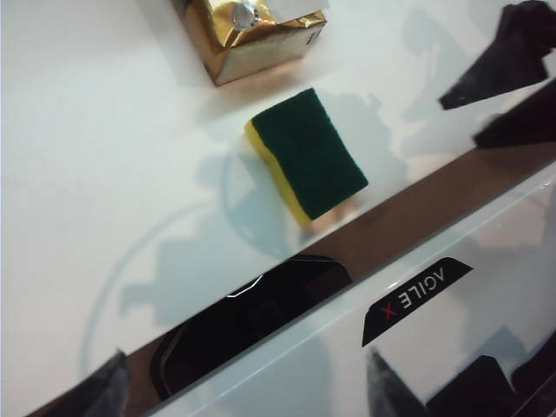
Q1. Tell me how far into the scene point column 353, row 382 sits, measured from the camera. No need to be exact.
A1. 35 centimeters.

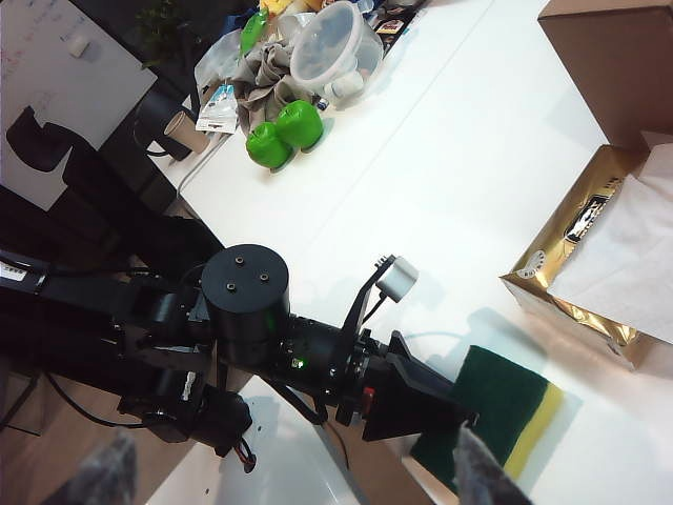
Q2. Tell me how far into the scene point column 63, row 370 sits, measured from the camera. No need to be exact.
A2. 44 centimeters.

